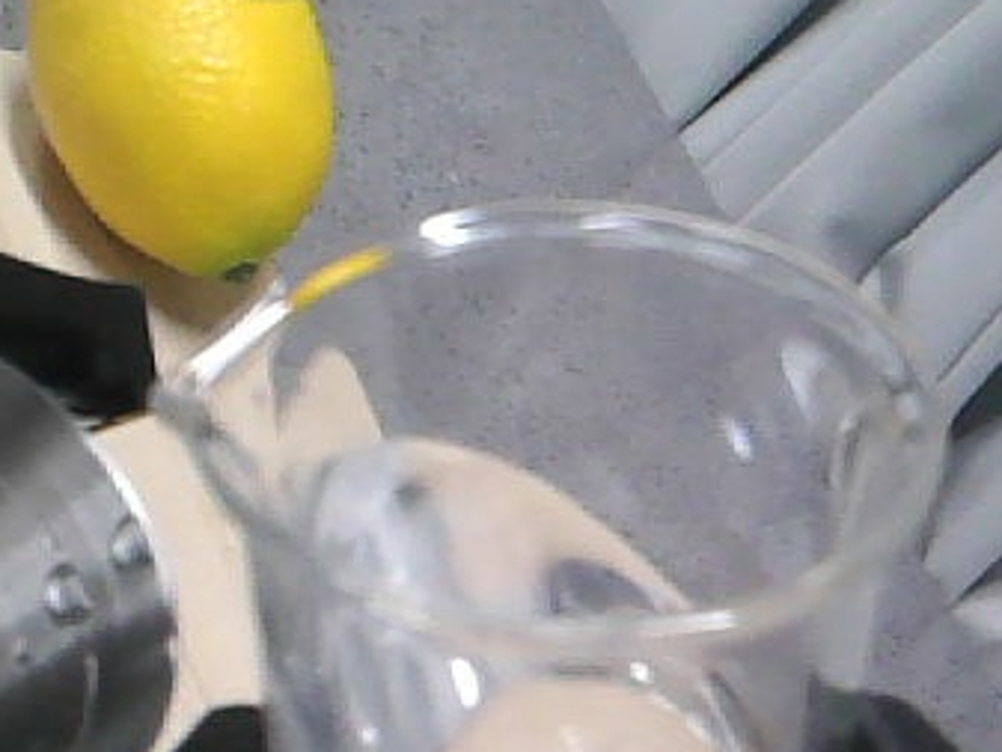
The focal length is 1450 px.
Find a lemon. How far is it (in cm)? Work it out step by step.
Position in the image: (179, 93)
Opposite edges: (29, 74), (329, 158)
Size in the image = √((329 - 29)² + (158 - 74)²) = 312 px
Real size ≈ 6.3 cm
Distance from the camera = focal length × real size / size in the image = 1450 × 6.3 / 312 = 29.3 cm
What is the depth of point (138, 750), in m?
0.11
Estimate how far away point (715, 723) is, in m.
0.10
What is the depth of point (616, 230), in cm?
11.0
